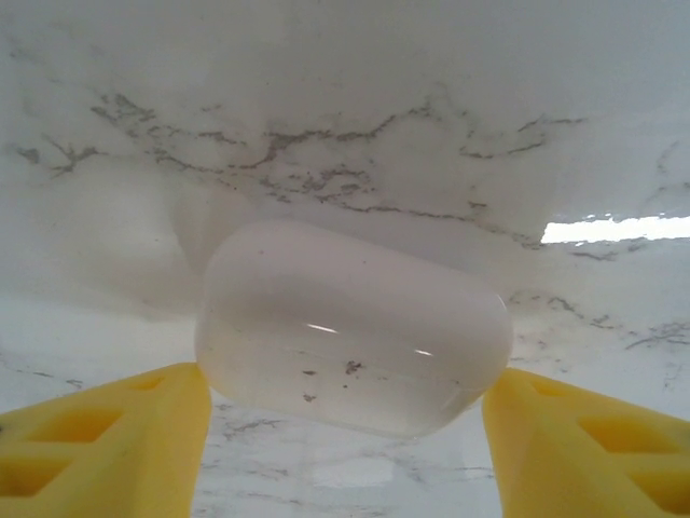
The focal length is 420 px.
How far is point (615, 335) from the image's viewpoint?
0.319 feet

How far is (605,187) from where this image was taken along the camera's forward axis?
7.5 cm

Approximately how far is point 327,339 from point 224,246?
28 mm

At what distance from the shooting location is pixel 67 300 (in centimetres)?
9.7

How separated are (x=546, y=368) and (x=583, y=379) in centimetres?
1.2

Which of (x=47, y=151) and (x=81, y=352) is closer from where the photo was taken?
(x=47, y=151)

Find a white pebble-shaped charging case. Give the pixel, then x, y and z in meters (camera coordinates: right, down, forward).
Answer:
[354, 324], at (0.002, 0.011, 0.068)

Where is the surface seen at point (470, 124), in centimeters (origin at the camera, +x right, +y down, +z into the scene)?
(2.1, -2.2, 6.9)

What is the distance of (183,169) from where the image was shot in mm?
76

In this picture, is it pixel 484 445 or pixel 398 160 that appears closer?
pixel 398 160

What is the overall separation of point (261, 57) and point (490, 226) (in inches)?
1.98

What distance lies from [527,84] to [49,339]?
0.398ft

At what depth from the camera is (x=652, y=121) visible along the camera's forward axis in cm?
6.7

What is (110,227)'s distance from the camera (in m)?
0.08

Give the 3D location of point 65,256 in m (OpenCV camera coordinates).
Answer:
(-0.059, 0.000, 0.089)

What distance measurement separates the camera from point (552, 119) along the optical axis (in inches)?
2.66

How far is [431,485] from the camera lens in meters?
0.15
